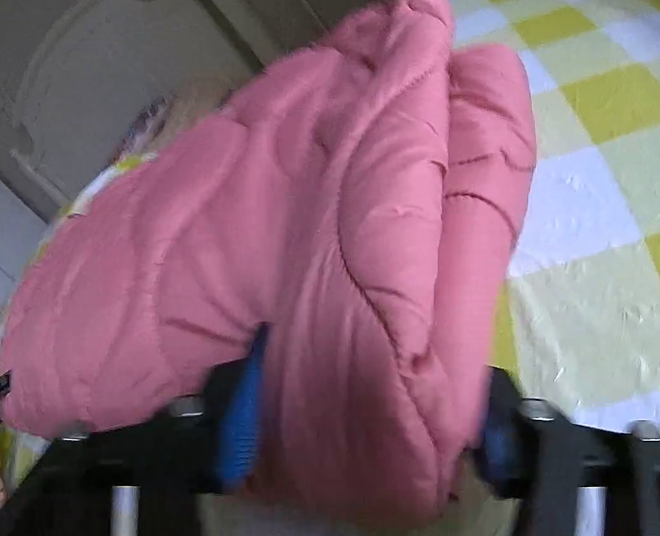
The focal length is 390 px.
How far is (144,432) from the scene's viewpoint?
0.242 feet

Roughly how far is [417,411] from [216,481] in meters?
0.04

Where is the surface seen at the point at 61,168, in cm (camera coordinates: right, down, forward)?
(-154.1, -53.1, 181.1)

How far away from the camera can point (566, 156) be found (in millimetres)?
147

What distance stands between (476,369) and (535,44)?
0.23m

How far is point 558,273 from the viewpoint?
12.4 cm

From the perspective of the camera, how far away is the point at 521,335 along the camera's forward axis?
0.394 ft

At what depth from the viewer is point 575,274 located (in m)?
0.12

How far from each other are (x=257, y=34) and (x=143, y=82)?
0.57 m

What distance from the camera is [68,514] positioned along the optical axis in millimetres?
50

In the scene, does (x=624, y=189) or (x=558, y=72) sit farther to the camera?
(x=558, y=72)

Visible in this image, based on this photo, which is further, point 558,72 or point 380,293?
point 558,72

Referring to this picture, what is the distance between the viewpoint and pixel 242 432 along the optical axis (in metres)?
0.09

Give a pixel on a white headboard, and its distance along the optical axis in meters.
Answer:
(93,72), 1.373 meters

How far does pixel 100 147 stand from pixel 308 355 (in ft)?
6.75

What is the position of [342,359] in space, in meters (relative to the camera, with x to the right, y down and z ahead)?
(0.003, 0.022, 0.094)

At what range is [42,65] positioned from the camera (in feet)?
4.32

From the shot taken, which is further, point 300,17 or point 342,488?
point 300,17
